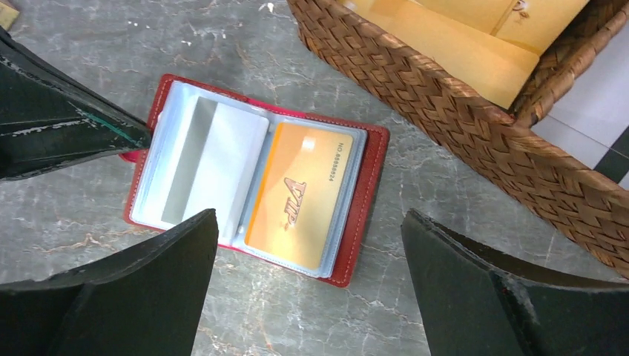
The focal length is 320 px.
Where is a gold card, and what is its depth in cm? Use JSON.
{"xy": [308, 156], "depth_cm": 20.4}
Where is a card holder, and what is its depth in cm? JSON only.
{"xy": [258, 161], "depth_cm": 21.4}
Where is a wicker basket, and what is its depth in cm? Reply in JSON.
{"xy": [567, 192], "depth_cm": 12.6}
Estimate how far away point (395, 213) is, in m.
0.199
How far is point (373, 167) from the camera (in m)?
0.200
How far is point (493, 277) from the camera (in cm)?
7.5
